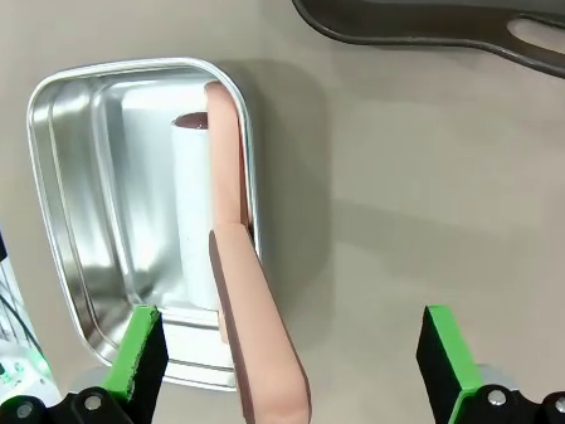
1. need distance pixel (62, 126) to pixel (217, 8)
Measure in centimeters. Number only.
10.9
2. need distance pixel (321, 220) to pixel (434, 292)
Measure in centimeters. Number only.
8.0
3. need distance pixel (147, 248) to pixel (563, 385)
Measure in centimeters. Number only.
30.0
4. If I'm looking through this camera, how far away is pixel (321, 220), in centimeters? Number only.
25.7
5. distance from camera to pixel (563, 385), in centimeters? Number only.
26.0
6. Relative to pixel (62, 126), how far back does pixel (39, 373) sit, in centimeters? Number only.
36.4
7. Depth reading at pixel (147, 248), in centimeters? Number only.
29.3
